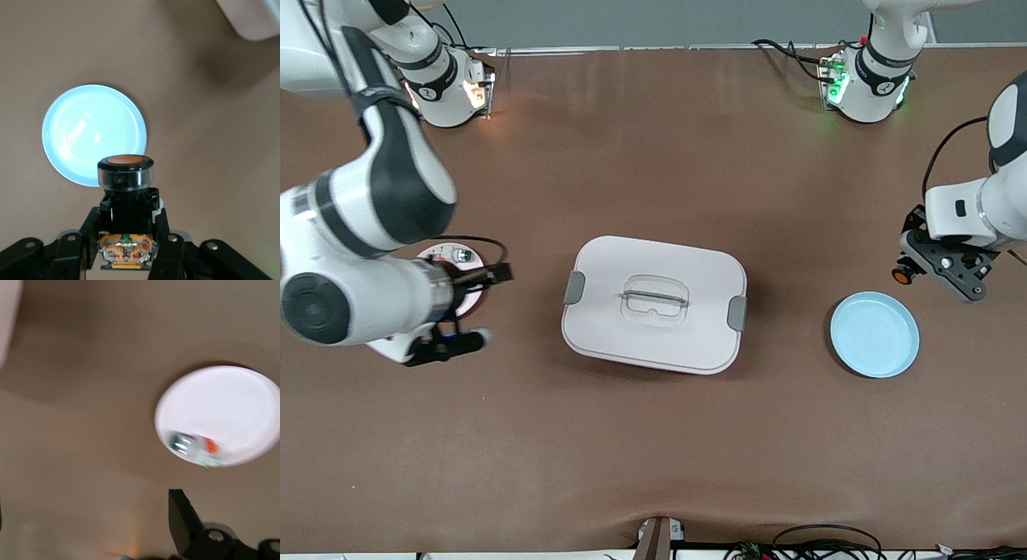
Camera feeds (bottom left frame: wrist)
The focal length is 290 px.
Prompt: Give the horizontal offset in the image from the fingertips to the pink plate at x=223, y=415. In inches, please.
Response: right 8

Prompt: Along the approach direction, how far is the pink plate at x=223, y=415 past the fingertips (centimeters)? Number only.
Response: 28

